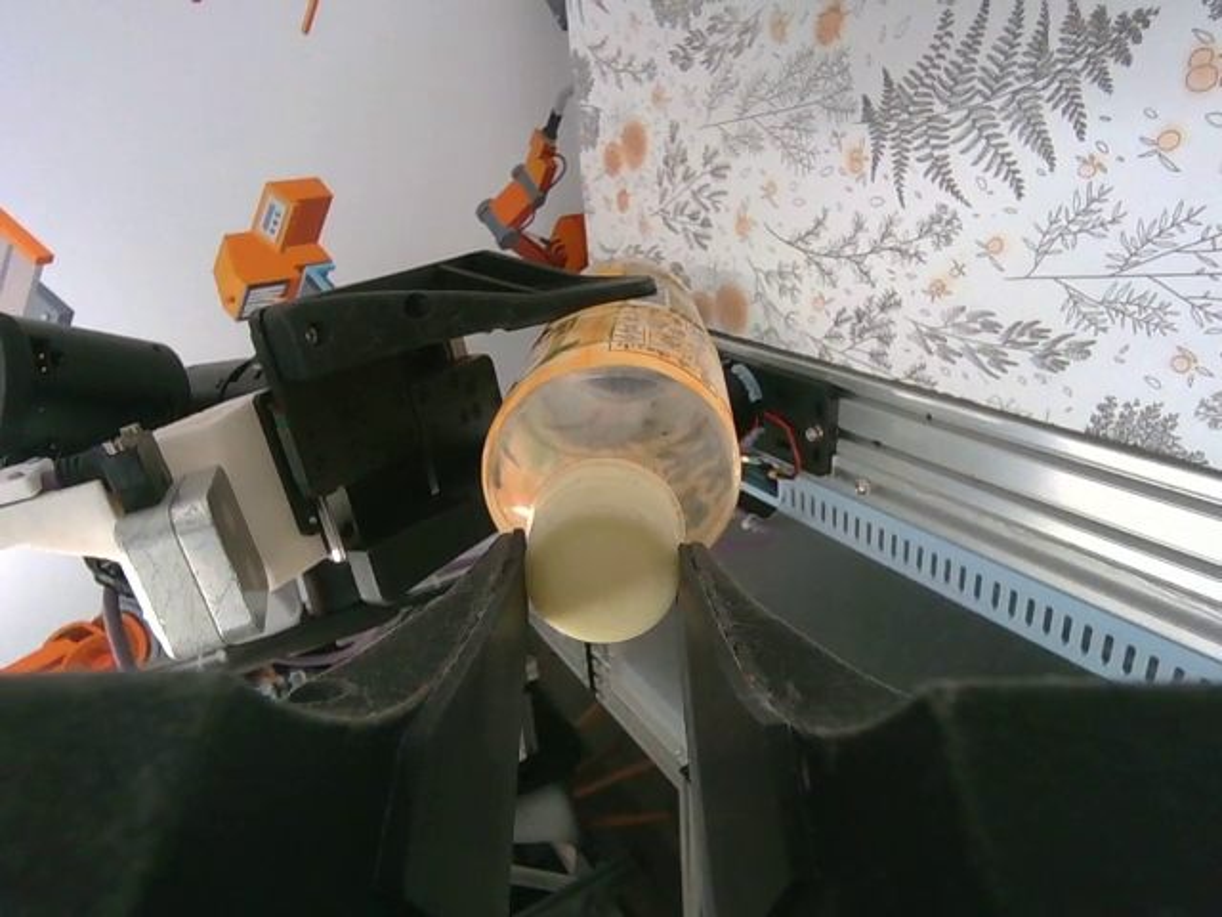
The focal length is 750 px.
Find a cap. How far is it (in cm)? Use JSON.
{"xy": [604, 533], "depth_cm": 14.0}
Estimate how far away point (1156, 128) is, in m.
0.320
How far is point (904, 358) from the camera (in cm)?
46.8
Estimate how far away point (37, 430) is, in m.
0.236
